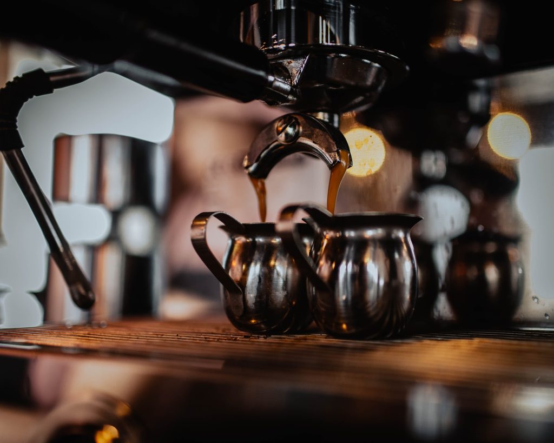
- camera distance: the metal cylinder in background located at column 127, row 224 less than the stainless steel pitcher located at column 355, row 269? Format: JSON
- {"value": false}
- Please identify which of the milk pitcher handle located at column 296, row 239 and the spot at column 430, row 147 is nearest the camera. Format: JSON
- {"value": "milk pitcher handle located at column 296, row 239"}
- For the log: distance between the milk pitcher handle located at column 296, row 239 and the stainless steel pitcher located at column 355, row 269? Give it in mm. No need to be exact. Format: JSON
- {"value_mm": 40}
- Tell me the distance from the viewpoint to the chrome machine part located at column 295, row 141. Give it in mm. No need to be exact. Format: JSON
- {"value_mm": 484}
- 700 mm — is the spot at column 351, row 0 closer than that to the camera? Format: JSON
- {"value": true}
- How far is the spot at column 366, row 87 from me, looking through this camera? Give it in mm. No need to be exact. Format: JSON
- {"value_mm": 498}
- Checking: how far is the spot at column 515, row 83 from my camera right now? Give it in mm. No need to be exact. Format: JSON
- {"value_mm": 520}
